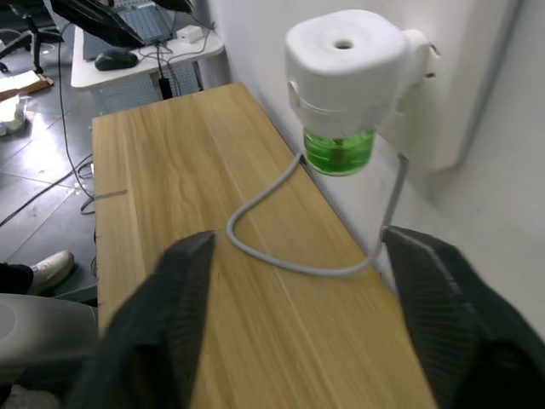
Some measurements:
The distance from the camera to the heater @ (345, 51) comes out to 0.140 m.
The distance from the point at (297, 301) to the heater @ (345, 51) is 0.258 m.
In the real scene, the point at (228, 331) and the point at (289, 312) are separated by 0.062 m, point to point.
The point at (228, 331) sits 0.323 m from the camera.
